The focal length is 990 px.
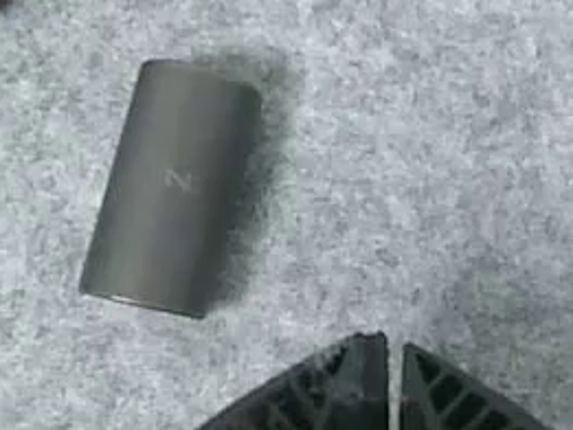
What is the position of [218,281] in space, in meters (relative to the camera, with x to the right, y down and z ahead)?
(-0.010, 0.010, 0.152)

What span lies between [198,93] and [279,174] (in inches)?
0.78

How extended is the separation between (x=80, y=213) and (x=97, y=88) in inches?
0.78

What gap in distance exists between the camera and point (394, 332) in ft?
0.479

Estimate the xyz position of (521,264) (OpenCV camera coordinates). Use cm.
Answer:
(3.5, 0.7, 14.4)

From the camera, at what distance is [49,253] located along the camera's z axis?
159mm

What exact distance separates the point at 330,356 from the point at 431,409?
15mm

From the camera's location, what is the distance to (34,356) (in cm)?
15.7

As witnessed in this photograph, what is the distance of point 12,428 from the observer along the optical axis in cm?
15.6

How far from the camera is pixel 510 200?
0.146 m

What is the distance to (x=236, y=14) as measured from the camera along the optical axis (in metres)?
0.159

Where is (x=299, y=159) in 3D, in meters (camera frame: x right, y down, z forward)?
(0.002, -0.009, 0.153)

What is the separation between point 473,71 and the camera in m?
0.150

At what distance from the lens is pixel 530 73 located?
148 mm

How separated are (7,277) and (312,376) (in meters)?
0.059

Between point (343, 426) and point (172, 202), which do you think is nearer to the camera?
point (343, 426)

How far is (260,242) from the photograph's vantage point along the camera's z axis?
0.500 feet

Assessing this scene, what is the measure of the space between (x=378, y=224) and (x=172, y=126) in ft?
0.109

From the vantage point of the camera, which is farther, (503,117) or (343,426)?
(503,117)
